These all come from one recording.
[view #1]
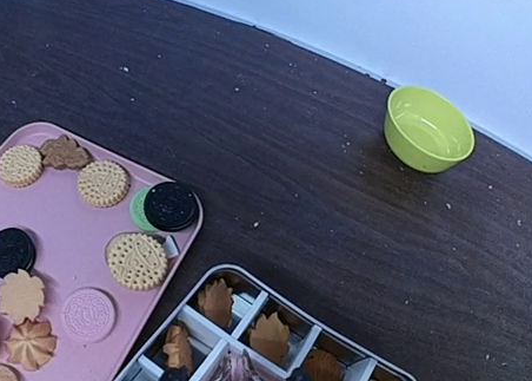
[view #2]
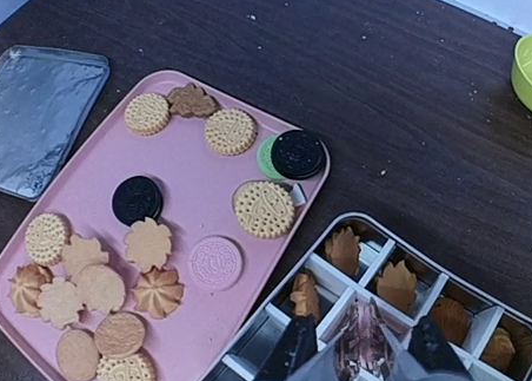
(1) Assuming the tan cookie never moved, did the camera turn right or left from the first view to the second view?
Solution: Left.
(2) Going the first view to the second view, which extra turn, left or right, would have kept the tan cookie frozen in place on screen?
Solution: Right.
